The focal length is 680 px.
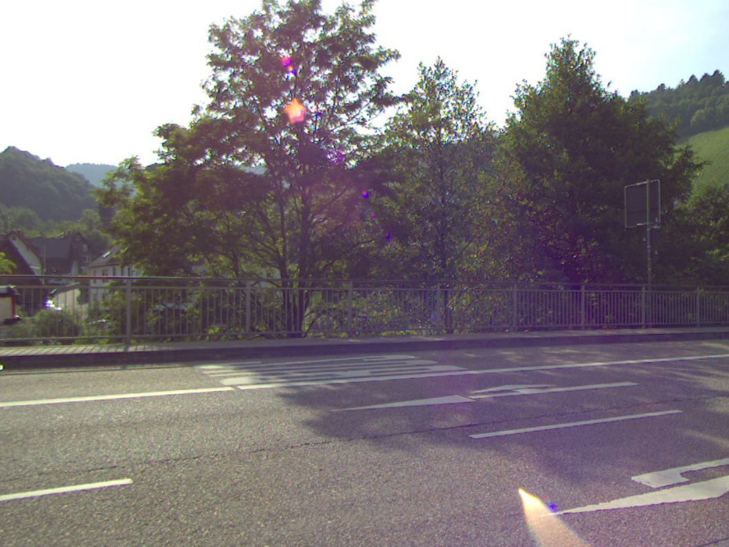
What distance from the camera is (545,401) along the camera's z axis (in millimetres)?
7871

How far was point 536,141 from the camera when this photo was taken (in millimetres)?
26622

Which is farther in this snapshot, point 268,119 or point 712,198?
point 712,198

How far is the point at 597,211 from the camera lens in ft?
88.8

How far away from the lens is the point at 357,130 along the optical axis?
24.9m

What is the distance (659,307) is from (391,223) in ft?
36.8

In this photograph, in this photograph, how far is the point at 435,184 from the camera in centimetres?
2232

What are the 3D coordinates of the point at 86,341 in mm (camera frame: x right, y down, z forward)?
(-2385, 567, 6028)

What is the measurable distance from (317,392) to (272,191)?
10685mm

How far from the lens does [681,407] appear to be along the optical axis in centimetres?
758

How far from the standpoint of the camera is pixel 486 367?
34.3ft

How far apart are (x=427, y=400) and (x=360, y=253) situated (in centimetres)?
1086

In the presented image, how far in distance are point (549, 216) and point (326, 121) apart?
14075 millimetres

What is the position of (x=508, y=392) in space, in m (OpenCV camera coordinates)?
(1.79, 1.42, 8.28)

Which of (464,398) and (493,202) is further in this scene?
(493,202)

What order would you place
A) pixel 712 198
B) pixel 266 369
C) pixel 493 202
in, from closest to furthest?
pixel 266 369 → pixel 493 202 → pixel 712 198

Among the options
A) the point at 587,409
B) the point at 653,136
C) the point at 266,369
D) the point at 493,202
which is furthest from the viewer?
the point at 653,136

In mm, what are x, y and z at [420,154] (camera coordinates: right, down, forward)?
(1959, -4001, 23501)

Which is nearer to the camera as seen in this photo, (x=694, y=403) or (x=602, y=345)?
(x=694, y=403)

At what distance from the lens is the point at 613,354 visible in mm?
12481

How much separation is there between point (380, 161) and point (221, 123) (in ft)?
15.1

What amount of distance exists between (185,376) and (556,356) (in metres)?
6.44

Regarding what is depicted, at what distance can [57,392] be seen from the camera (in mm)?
5958
